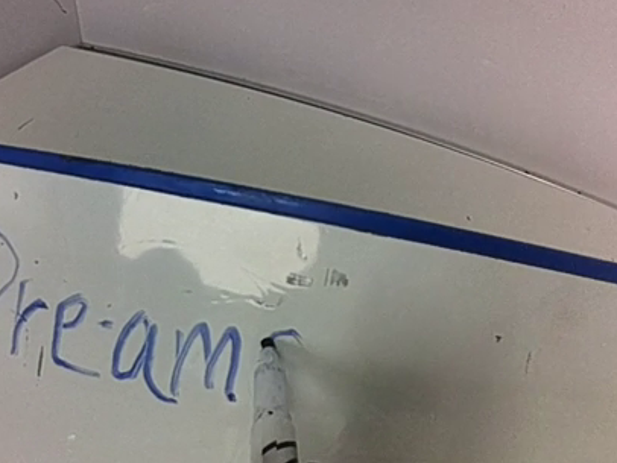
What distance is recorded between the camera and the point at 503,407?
0.444 ft

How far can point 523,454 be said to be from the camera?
0.137 metres

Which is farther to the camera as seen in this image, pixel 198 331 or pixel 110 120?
pixel 110 120

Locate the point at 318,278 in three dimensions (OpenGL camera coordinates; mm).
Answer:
(3, -12, -135)

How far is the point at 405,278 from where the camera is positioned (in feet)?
0.435

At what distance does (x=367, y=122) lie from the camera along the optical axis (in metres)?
0.606

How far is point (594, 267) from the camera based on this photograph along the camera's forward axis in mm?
128

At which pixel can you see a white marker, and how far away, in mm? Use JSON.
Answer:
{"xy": [272, 428], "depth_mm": 105}

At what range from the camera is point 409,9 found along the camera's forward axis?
50.3 centimetres

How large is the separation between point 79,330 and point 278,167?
0.359m

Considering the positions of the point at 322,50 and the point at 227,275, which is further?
the point at 322,50

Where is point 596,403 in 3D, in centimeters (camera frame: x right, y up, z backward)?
(8.5, -4.9, -13.3)

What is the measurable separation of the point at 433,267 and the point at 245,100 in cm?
49.9

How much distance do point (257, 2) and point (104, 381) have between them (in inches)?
21.40

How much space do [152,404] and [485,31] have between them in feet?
1.548

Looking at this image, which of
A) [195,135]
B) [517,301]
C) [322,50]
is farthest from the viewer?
[322,50]

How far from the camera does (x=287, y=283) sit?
0.136m

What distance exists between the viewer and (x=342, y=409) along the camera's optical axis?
0.139 meters
